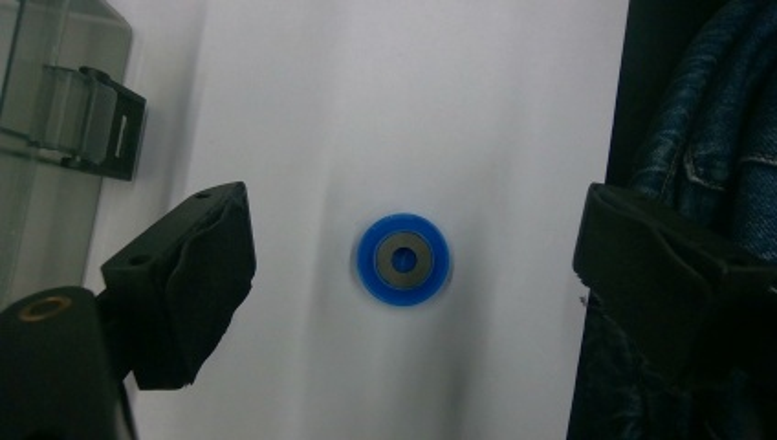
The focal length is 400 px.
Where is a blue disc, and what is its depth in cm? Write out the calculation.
Pixel: (404, 257)
Edges: (371, 292), (435, 227)
Apparent size = √((435 − 371)² + (292 − 227)²) = 91 px
Physical size ≈ 2.9 cm
Depth = focal length × physical size ÷ apparent size = 400 × 2.9 ÷ 91 = 12.7 cm
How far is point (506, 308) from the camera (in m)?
0.14
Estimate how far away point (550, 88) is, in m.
0.14
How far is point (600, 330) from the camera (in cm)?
13.6
